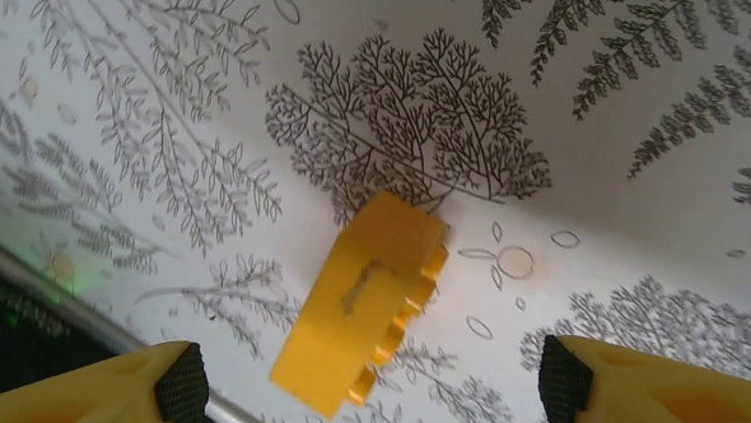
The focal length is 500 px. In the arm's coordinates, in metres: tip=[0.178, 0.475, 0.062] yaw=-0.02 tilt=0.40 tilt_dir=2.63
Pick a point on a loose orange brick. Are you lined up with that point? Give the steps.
Loose orange brick: pixel (363, 300)
Spot straight below the gripper: (396, 319)
Error right in the image ≈ -0.007 m
Error up in the image ≈ 0.004 m
Image right, in the arm's axes = (cos(yaw), sin(yaw)) = (cos(-0.02), sin(-0.02)) = (1.000, -0.020)
Image up, in the arm's axes = (-sin(yaw), cos(yaw)) = (0.020, 1.000)
Move = error right × image right + error up × image up = -0.007 × (1.000, -0.020) + 0.004 × (0.020, 1.000) = (-0.007, 0.004) m
New position = tip + move = (0.178, 0.475) + (-0.007, 0.004) = (0.171, 0.479) m
Distance to move = √((-0.007)² + 0.004²) = 0.008 m
Lined up (within 0.02 m)? 0.008 < 0.02, so yes
